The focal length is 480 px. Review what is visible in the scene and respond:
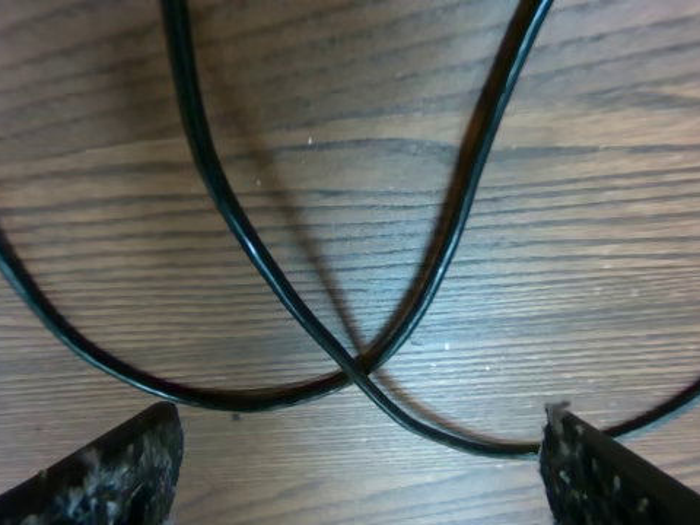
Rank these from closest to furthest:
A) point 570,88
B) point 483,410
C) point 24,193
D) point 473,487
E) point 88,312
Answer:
point 570,88, point 24,193, point 88,312, point 483,410, point 473,487

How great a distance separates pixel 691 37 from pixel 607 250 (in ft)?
0.201

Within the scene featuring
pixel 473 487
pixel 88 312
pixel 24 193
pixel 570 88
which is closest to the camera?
pixel 570 88

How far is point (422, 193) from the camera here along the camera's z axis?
0.136m

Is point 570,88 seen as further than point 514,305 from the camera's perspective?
No

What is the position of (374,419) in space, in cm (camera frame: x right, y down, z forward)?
(1.0, 6.4, 19.3)

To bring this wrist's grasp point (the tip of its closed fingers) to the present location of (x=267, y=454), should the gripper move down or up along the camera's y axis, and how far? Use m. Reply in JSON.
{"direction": "down", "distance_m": 0.050}

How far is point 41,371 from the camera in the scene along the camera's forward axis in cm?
18.2

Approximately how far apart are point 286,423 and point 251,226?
94mm

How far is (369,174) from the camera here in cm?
13.4

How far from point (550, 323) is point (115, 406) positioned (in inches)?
6.70

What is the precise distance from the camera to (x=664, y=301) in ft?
0.510

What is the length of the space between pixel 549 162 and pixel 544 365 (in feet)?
0.266

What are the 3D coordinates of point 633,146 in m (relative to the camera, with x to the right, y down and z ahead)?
(0.078, -0.032, 0.126)

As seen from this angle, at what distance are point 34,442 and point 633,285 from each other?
0.246 m

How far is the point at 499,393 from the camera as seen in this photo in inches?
7.18

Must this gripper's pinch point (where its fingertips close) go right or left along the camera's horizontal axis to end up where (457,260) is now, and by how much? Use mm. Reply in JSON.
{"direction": "right", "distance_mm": 31}

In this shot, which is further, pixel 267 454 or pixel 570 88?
pixel 267 454

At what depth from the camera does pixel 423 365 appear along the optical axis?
0.576ft

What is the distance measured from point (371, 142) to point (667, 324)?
0.404ft

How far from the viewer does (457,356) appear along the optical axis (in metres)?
0.172

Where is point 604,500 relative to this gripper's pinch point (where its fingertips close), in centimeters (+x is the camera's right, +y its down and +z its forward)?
(3.7, 0.3, -2.4)

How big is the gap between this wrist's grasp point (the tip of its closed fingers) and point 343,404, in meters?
0.096

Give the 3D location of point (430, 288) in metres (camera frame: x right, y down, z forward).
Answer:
(0.026, 0.008, 0.150)

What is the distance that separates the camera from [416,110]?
0.405 ft

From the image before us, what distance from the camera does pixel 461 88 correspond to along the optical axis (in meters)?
0.120

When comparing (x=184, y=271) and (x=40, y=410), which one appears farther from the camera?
(x=40, y=410)
